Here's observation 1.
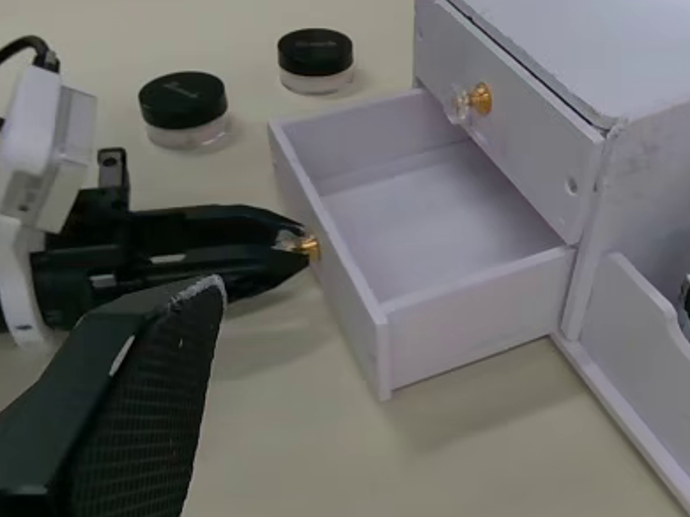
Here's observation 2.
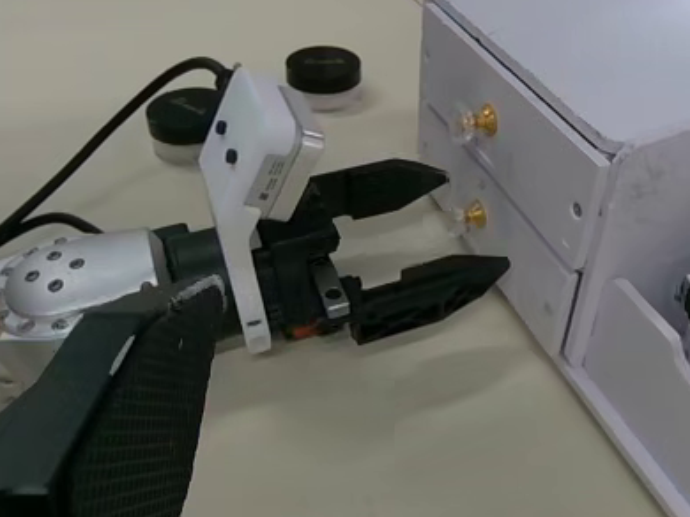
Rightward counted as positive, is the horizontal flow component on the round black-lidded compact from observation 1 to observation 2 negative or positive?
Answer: positive
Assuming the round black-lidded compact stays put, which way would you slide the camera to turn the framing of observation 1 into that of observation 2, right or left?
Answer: left
